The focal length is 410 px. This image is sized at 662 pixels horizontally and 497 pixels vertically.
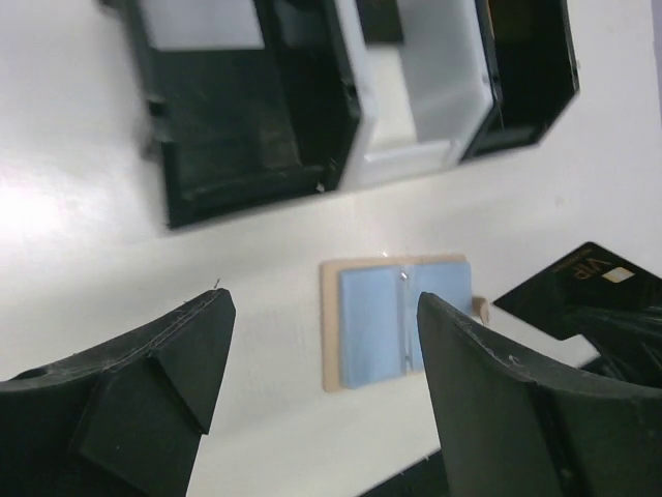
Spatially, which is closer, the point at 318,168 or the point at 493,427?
the point at 493,427

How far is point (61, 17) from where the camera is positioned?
0.767 ft

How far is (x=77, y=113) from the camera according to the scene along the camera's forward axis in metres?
0.238

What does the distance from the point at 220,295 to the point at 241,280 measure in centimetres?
15.5

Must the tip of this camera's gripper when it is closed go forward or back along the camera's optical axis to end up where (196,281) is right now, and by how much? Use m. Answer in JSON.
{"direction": "forward", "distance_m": 0.122}

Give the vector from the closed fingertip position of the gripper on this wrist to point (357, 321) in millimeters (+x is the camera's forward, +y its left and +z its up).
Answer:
(180, -22, -40)

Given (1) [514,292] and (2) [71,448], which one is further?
(1) [514,292]

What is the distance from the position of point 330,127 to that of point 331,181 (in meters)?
0.036

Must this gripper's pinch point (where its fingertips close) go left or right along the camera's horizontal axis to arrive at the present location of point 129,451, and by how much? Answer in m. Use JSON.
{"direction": "left", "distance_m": 0.035}

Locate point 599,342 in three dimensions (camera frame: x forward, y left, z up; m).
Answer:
(0.233, -0.154, -0.052)

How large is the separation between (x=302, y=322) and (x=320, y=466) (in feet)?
0.384

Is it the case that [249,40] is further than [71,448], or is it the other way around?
[249,40]

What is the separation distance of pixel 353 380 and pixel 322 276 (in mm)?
88

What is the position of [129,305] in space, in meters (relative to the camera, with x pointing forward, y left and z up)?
(0.252, 0.129, -0.033)

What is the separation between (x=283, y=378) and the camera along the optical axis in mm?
303

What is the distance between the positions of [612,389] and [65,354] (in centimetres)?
26.9

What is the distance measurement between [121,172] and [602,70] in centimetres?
57.9

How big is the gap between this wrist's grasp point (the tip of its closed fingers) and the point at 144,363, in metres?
0.076

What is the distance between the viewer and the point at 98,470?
70 millimetres

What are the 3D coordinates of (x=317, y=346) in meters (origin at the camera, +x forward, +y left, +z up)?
(0.317, 0.014, -0.073)

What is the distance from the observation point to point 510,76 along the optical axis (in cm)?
38.0

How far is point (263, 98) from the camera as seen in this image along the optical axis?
29.2 centimetres

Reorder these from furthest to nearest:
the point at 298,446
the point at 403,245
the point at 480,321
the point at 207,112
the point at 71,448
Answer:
the point at 480,321 → the point at 403,245 → the point at 298,446 → the point at 207,112 → the point at 71,448

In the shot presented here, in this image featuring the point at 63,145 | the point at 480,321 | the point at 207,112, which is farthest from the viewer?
the point at 480,321

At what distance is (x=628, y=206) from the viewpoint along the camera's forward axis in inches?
21.60

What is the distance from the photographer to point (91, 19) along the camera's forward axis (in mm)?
241

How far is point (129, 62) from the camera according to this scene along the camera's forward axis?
0.251 metres
